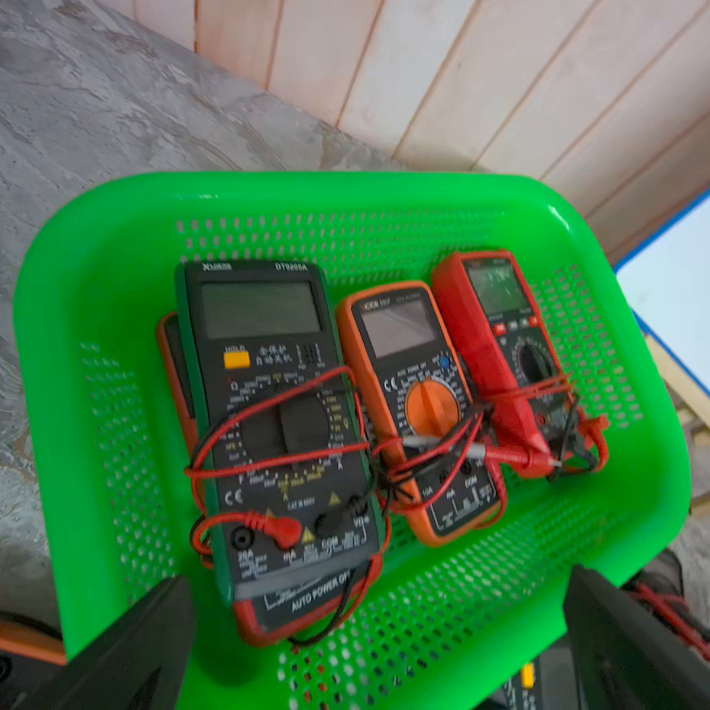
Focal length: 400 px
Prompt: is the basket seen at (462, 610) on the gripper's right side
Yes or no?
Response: yes

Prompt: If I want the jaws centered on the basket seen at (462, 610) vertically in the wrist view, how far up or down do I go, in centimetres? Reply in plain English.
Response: The tool-frame vertical offset from the gripper line to the basket seen at (462, 610) comes out to 13.3 centimeters down.

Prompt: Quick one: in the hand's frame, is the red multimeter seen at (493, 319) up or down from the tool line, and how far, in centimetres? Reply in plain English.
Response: The TCP, moving up or down in the gripper's frame to center on the red multimeter seen at (493, 319), needs to go 2.1 centimeters down.

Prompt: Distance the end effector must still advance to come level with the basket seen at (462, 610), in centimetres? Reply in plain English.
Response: Counting only the direction the gripper points, the basket seen at (462, 610) is ahead of the jaw tips by 8.1 centimeters.

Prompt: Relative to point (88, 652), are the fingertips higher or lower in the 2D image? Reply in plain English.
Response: The fingertips are higher in the 2D image.

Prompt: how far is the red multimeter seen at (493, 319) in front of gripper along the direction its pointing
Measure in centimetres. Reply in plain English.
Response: Along the tool axis, the red multimeter seen at (493, 319) sits beyond the tool tip by 22.2 centimeters.

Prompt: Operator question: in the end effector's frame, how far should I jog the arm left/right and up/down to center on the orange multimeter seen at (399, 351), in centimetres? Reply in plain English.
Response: Aligning the claw with the orange multimeter seen at (399, 351) in the end effector's frame takes 1.3 centimeters right and 3.1 centimeters down.

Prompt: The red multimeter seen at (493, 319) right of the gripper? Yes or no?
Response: yes

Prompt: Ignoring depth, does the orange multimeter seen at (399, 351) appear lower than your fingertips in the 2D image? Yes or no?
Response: No.

